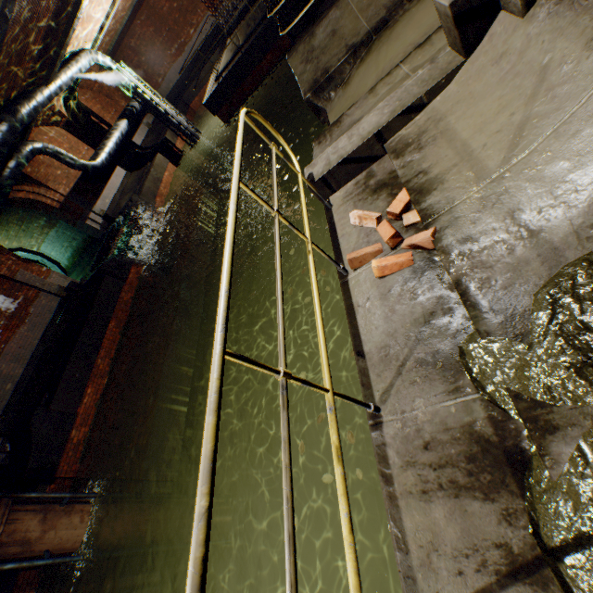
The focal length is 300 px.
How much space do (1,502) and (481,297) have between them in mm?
8690

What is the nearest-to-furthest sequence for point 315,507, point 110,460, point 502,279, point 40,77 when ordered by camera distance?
point 502,279 → point 315,507 → point 110,460 → point 40,77

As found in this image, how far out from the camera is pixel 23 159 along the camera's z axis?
35.0 ft

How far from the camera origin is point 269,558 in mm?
7770

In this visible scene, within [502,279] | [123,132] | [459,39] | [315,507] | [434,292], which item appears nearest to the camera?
[502,279]

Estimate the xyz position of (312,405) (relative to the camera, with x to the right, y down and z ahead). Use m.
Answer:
(0.48, 3.21, 8.75)

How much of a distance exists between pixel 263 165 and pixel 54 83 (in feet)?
33.6

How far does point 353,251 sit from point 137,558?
10.8m

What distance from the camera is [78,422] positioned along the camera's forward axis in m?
8.68

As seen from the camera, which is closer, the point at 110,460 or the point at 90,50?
the point at 110,460

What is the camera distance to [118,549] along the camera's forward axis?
6930 millimetres

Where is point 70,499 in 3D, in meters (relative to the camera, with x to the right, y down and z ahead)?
(-5.09, 4.59, 6.69)

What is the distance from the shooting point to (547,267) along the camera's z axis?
5.16 ft

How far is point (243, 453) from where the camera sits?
9656mm

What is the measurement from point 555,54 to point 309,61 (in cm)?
528

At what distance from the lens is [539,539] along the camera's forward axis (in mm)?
1245

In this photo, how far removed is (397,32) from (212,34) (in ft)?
75.3

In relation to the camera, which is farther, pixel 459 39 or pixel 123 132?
pixel 123 132

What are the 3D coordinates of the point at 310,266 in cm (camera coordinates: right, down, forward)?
(11, -23, 222)

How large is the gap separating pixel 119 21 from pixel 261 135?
21.3m

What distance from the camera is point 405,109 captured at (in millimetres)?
2777

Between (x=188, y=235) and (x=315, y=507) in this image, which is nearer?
(x=315, y=507)

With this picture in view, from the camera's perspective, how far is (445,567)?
1.45 metres
